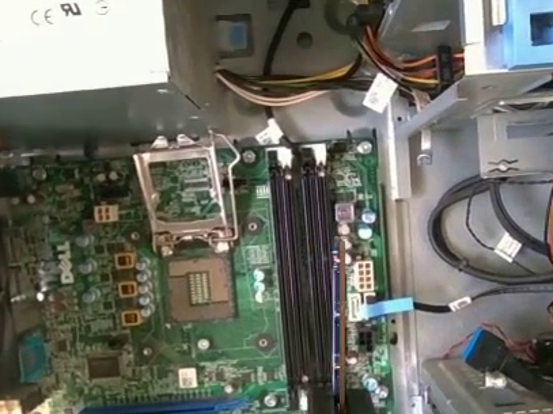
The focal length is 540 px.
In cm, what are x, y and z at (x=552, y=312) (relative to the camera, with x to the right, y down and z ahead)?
(17.2, 6.6, 32.1)

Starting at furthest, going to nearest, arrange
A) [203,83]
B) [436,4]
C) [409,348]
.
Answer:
1. [409,348]
2. [203,83]
3. [436,4]

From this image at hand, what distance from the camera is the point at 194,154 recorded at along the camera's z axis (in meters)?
0.321

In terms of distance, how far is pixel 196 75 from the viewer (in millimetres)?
254

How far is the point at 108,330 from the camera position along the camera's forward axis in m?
0.346

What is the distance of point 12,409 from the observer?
0.324 m

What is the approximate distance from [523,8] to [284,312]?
0.218 meters

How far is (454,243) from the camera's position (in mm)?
351

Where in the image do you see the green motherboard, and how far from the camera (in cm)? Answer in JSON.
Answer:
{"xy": [208, 295], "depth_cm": 34.2}

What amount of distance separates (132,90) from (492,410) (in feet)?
0.729

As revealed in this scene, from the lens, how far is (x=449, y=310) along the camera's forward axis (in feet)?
1.116

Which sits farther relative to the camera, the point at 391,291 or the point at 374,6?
the point at 391,291

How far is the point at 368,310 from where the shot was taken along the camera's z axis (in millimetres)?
316

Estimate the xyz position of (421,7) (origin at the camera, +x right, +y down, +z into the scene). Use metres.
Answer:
(0.067, -0.091, 0.251)

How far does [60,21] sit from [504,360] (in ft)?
0.877

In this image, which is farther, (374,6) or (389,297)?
(389,297)

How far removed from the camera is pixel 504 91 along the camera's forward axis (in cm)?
22.3

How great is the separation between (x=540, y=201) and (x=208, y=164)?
21.5 centimetres
